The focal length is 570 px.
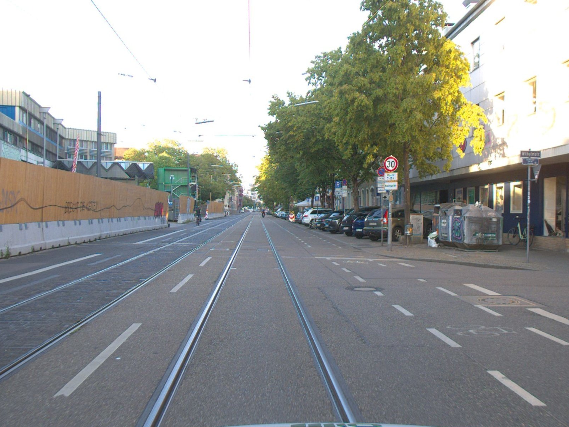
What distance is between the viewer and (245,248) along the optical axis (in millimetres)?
23349

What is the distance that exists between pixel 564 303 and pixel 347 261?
29.0 ft

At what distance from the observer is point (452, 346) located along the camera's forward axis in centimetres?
655

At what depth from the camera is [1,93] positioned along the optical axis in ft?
253

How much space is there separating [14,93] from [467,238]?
7233 cm

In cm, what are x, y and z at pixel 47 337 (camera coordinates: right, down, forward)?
(-281, 141, 695)

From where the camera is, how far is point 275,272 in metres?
14.4

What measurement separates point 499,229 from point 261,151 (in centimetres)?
5004

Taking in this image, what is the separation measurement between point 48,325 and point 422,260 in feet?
44.9

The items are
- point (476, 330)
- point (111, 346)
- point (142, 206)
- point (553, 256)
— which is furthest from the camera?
point (142, 206)

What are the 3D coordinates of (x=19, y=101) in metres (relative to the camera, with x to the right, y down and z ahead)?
(-35.16, -14.13, 77.47)

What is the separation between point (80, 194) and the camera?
26.2 metres

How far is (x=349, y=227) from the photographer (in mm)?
35148

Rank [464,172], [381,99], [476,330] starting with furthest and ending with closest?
[464,172] → [381,99] → [476,330]

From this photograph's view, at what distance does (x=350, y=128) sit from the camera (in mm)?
24643

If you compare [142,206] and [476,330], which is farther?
[142,206]

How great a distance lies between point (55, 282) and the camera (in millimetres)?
12084

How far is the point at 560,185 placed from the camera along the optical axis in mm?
25524

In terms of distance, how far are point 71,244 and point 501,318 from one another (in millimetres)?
20733

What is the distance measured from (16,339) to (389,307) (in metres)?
5.39

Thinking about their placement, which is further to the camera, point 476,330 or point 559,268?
point 559,268

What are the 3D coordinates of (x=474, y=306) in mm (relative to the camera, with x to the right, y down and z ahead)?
(3106, 1442, 9277)

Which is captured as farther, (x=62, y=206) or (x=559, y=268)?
(x=62, y=206)
